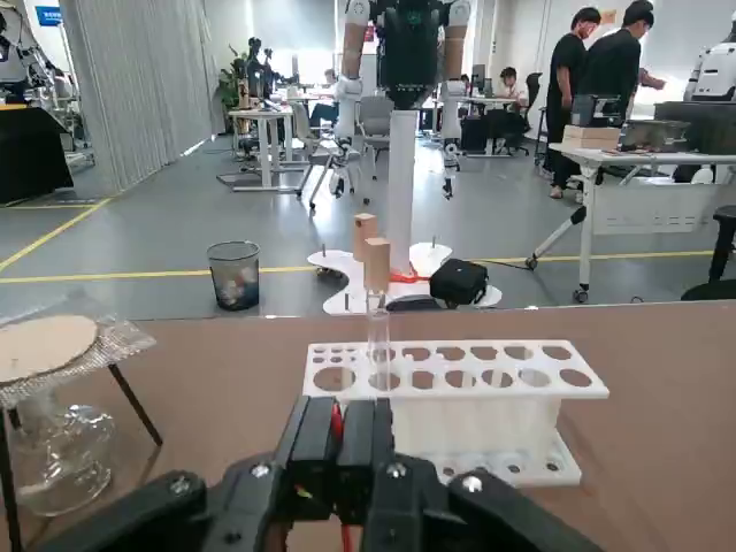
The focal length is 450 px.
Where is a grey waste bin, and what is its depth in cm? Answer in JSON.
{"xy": [234, 259], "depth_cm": 209.6}
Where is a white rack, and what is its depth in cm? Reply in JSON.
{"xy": [474, 403], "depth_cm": 32.8}
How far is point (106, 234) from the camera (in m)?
3.18
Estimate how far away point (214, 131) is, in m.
8.02
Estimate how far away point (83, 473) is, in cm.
33.2
